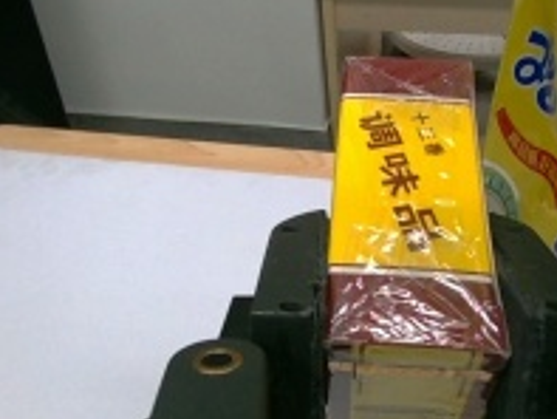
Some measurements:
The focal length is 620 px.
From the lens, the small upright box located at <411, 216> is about 9.1cm away.
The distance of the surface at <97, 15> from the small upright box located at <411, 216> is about 153.4cm.
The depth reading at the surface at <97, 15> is 149.0cm.
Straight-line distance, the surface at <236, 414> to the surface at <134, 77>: 158.3cm.
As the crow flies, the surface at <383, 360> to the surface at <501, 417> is 1.9cm.
